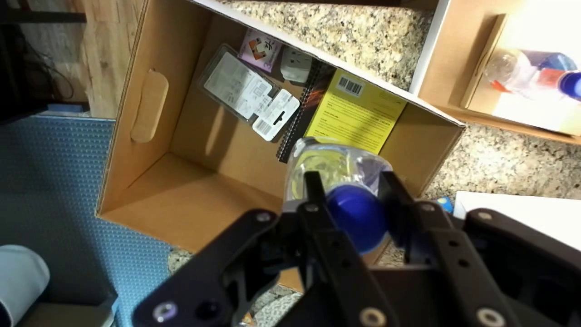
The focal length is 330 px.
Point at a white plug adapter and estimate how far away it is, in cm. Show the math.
Location: (297, 60)
Edge pixels: (281, 61), (310, 68)
Size in pixels = √((310 - 281)² + (68 - 61)²) = 30 px
True size ≈ 5.0 cm
Distance from the camera = focal length · true size / size in pixels = 330 · 5.0 / 30 = 55.0 cm
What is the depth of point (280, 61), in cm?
59.8
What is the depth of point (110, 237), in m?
1.879
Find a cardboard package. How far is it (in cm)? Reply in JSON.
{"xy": [194, 170], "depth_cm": 67.3}
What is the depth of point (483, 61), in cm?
58.1
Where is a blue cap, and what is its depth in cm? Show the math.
Location: (356, 208)
Edge pixels: (336, 187), (381, 241)
Size in pixels = √((381 - 336)² + (241 - 187)²) = 70 px
True size ≈ 3.2 cm
Distance from the camera = focal length · true size / size in pixels = 330 · 3.2 / 70 = 15.1 cm
